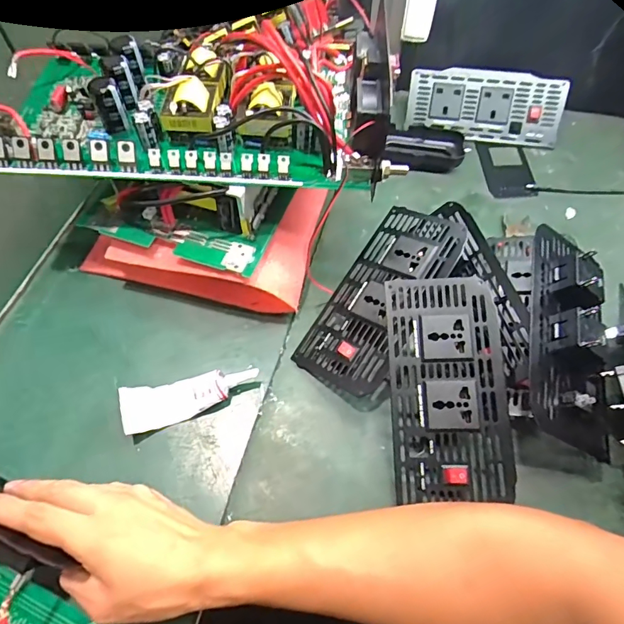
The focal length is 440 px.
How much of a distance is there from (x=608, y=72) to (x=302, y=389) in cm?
59.2

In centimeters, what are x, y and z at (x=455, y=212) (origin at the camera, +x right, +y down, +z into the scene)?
(14.1, -9.8, 43.0)

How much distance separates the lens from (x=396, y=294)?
1.242ft

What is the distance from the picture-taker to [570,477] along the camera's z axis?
1.165ft

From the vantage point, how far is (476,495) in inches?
13.28

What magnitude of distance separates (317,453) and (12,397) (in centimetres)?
27.9

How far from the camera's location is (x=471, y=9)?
21.98 inches

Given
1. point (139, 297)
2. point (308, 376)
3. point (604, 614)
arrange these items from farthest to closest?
1. point (139, 297)
2. point (308, 376)
3. point (604, 614)

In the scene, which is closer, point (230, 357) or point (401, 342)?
point (401, 342)

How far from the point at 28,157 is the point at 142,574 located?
345 millimetres

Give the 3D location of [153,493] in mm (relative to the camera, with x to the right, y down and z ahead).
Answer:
(-116, 132, 318)

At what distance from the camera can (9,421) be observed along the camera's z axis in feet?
1.253

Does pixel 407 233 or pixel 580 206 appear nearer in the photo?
pixel 407 233

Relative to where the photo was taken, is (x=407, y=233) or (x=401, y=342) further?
(x=407, y=233)

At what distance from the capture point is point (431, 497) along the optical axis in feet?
1.113

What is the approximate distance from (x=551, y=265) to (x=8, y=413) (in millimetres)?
492

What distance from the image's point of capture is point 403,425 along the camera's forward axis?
1.165 feet

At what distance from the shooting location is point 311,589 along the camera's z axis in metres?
0.279

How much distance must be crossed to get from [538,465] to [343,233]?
0.296m

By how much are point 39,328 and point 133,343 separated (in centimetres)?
9.5

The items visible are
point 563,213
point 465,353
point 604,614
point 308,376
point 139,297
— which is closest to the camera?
point 604,614

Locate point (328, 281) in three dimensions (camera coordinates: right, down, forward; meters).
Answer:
(0.017, -0.032, 0.463)

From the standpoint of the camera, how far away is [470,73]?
0.554 metres
